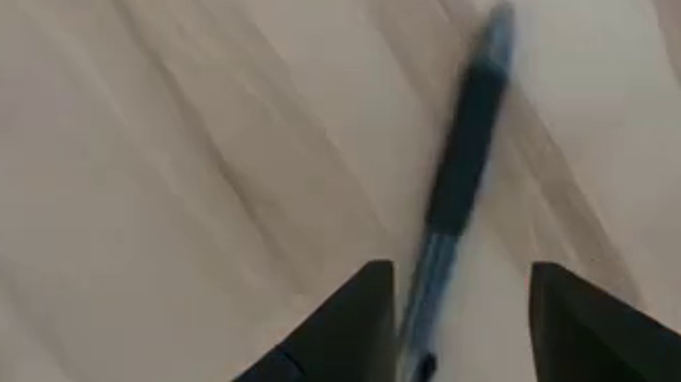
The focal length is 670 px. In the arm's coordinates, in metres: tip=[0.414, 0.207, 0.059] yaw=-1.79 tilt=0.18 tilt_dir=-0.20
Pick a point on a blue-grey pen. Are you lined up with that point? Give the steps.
Blue-grey pen: at (485, 76)
Going straight down, the gripper lands at: (437, 205)
Gap right in the picture ~ 0.011 m
Gap up in the picture ~ 0.031 m
Picture right, in the arm's axes = (cos(yaw), sin(yaw)) = (cos(-1.79), sin(-1.79)) = (-0.217, -0.976)
Picture up, in the arm's axes = (-sin(yaw), cos(yaw)) = (0.976, -0.217)
Move = gap right * picture right + gap up * picture up = 0.011 * (-0.217, -0.976) + 0.031 * (0.976, -0.217) = (0.028, -0.017) m
Goal = tip + move = (0.414, 0.207) + (0.028, -0.017) = (0.442, 0.190) m
Distance to move = sqrt(0.028**2 + (-0.017)**2) = 0.033 m
Lined up (within 0.02 m)? 0.033 >= 0.02, so no
